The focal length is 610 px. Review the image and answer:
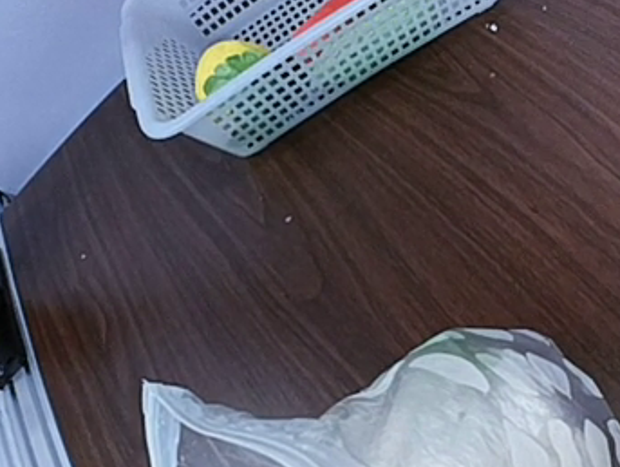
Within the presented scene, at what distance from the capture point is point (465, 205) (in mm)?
423

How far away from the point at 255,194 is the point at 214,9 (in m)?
0.245

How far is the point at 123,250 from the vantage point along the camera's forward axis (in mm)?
578

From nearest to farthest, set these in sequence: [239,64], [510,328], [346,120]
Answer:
[510,328], [239,64], [346,120]

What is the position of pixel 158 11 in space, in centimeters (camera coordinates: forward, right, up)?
(61.3, -16.4, 23.5)

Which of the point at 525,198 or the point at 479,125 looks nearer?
the point at 525,198

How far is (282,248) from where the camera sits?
48.3 centimetres

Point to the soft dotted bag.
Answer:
(510, 453)

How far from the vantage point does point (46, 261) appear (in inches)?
25.13

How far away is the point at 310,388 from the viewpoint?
416 mm

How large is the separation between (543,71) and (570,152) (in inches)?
3.24

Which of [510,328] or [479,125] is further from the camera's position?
[479,125]

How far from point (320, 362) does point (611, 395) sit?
197 millimetres

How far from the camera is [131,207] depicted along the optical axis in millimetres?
603

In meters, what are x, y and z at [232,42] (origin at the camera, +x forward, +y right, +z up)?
(0.503, -0.068, 0.162)

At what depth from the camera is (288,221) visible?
0.494 m

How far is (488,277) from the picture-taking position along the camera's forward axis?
389 mm

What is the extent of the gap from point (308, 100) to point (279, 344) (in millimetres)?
204
